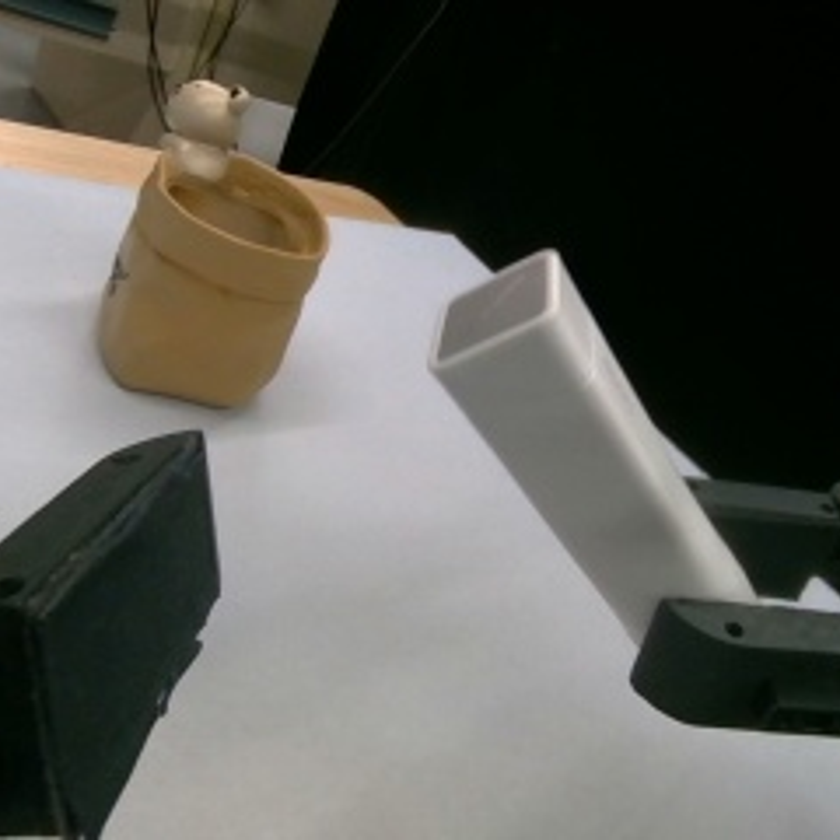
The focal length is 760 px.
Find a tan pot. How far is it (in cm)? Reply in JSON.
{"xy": [225, 239], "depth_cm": 24.6}
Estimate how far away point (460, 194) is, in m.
1.513
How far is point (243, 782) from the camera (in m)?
0.193
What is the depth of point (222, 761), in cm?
19.4
